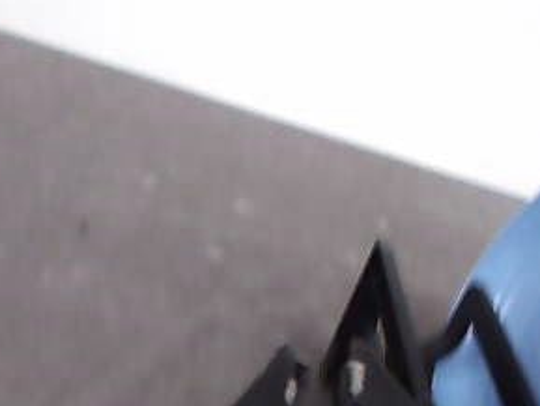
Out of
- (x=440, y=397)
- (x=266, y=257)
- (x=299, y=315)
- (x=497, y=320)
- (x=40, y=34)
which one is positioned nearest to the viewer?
(x=497, y=320)

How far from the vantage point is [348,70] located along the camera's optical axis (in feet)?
2.43

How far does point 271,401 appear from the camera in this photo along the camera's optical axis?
0.11 meters

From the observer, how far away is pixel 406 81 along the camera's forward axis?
0.74 metres

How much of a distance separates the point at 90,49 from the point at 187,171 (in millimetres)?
193

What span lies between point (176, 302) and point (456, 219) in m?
0.32

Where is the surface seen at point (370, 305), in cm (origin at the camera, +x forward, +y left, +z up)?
(41.0, -4.9, -5.0)

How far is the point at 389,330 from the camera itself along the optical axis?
36.4cm

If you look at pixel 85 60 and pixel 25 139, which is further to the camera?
pixel 85 60

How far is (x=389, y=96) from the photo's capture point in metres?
0.75

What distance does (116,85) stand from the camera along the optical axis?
0.72m

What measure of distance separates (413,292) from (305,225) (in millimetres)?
90

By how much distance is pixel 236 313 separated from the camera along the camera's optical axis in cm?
46.9

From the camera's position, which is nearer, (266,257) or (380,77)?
(266,257)

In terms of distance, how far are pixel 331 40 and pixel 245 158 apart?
0.14 m

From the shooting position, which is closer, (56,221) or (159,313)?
(159,313)

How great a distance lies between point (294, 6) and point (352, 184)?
0.526 feet

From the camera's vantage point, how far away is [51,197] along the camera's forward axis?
20.30 inches

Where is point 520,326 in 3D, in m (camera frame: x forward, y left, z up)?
(0.442, -0.131, -0.065)

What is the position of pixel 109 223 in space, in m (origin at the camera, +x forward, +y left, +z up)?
(0.510, 0.095, -0.012)

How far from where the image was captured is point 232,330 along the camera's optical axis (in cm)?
45.5

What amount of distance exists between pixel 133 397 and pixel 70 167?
0.703 ft

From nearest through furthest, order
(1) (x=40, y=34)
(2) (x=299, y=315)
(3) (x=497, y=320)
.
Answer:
(3) (x=497, y=320) < (2) (x=299, y=315) < (1) (x=40, y=34)
